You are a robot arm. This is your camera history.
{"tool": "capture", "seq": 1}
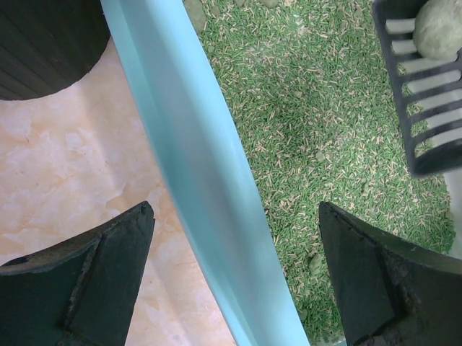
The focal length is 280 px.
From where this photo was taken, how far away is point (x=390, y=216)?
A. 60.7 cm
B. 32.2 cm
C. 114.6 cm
B.
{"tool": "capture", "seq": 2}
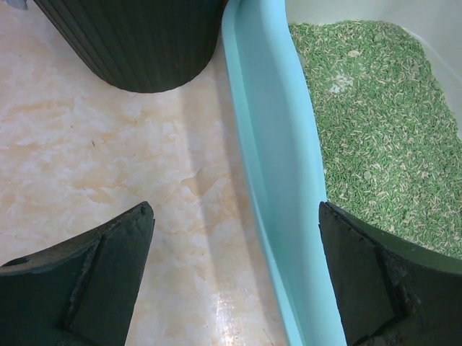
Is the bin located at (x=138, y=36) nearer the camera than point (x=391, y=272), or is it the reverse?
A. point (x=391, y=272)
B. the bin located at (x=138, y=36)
A.
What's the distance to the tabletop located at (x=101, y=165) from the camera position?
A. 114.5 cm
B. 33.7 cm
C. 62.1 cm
B.
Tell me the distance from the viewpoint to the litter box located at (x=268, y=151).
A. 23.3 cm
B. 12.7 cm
A.
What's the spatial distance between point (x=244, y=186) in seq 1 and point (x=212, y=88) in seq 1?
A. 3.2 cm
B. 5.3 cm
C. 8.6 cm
B.
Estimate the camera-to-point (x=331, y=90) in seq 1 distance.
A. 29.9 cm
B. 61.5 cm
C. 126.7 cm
A.
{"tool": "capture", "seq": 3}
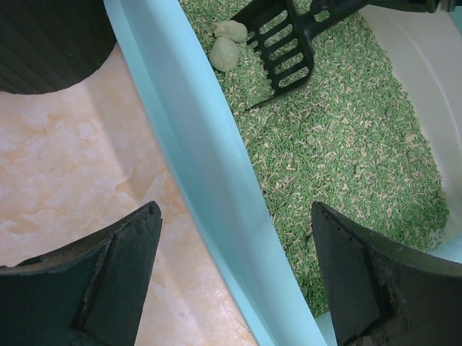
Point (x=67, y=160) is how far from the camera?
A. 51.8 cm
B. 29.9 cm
B.
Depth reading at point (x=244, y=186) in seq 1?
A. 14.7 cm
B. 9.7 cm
A.
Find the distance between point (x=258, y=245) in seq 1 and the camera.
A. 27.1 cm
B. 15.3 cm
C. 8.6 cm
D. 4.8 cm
B.
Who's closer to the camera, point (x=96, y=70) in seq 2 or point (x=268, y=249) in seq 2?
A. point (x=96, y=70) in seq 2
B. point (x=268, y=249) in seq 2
B.
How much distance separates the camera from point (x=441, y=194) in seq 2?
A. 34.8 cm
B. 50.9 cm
A.
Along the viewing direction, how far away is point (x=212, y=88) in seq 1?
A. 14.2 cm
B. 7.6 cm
A.
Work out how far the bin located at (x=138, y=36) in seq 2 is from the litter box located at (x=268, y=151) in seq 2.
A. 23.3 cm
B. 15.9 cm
B.
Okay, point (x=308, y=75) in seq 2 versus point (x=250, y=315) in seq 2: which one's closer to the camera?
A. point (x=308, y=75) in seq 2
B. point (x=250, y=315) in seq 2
B.
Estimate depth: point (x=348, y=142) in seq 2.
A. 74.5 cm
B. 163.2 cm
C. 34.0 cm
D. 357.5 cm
C.
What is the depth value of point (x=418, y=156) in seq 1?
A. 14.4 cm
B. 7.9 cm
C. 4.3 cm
A.
